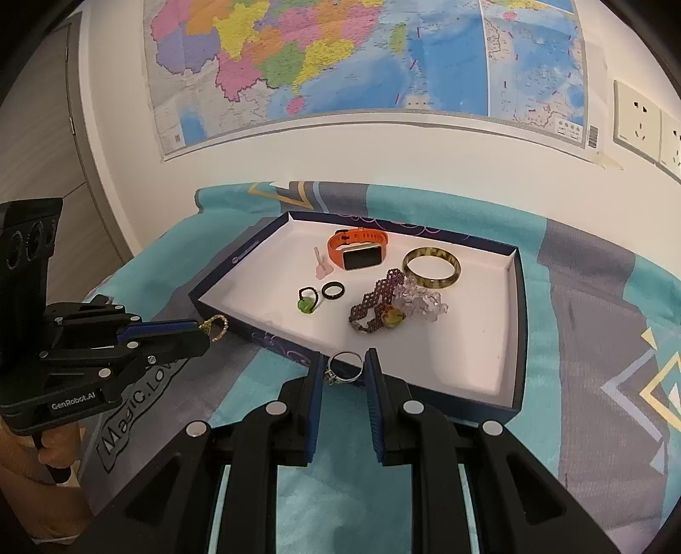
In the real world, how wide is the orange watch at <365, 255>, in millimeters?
Around 63 millimeters.
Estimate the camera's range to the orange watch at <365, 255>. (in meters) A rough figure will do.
Around 0.27 meters.
